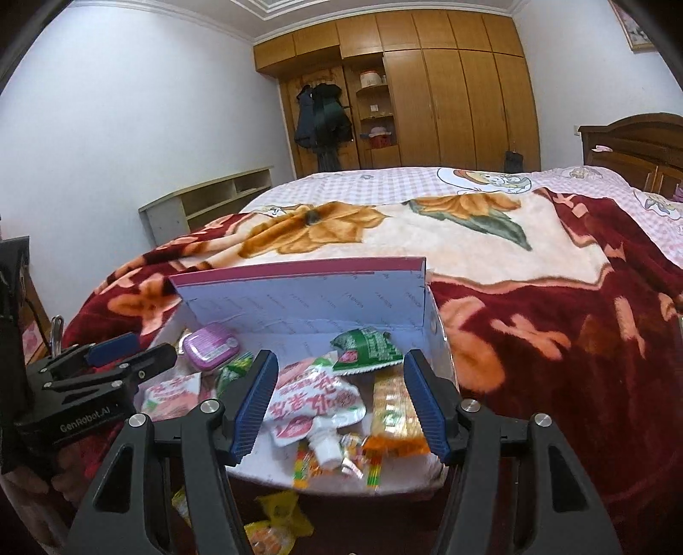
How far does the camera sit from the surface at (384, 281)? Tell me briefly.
8.6 inches or so.
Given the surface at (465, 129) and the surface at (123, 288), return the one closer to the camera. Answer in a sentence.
The surface at (123, 288) is the nearer one.
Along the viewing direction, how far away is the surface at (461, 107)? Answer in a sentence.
I'd say 78.8 inches.
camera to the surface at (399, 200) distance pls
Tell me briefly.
28.1 inches.
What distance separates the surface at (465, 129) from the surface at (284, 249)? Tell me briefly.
Straight line: 102.0 inches.
